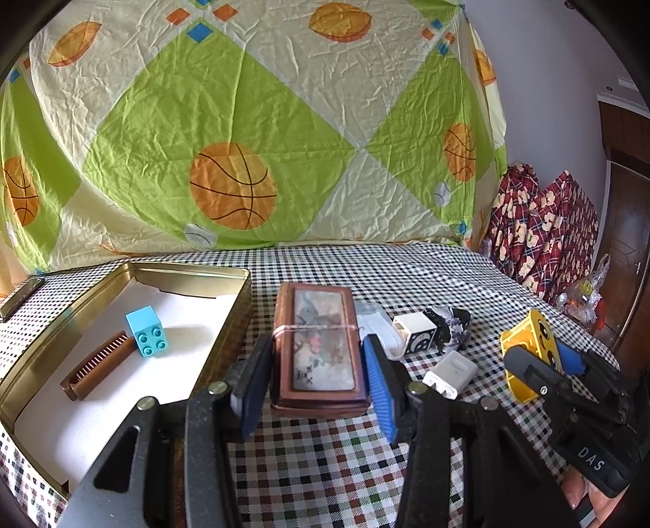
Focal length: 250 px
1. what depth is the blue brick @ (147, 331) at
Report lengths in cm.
The camera is 19.0 cm from the blue brick @ (147, 331).
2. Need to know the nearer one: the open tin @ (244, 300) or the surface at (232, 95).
The open tin @ (244, 300) is closer to the camera.
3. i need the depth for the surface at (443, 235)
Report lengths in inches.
That's 23.3 in.
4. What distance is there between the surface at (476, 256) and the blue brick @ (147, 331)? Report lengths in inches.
Around 25.8 in, point to point.
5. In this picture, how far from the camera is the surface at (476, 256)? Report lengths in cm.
Roughly 52.5 cm.
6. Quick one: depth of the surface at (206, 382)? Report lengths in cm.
Depth: 14.2 cm.
